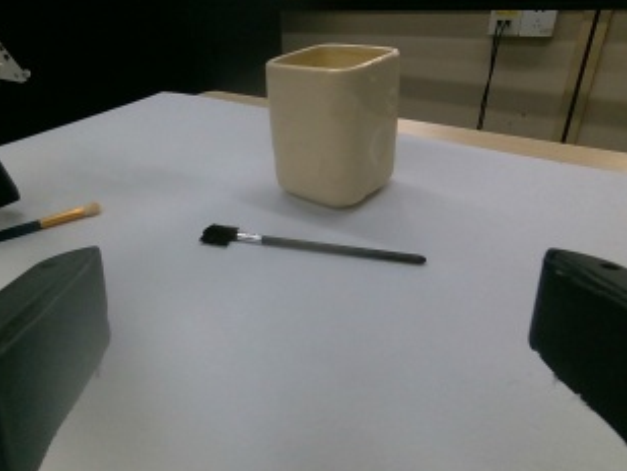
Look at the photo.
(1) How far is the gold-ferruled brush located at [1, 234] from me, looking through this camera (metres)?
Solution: Depth: 0.340 m.
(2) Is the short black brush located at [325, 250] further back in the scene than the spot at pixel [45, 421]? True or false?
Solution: true
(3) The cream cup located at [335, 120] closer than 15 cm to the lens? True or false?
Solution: false
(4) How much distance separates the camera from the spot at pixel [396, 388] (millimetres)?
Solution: Maybe 213 mm.
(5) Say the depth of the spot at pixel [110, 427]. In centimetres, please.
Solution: Approximately 19.8 cm.
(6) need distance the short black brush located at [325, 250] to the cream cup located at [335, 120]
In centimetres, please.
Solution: It's about 9.1 cm.
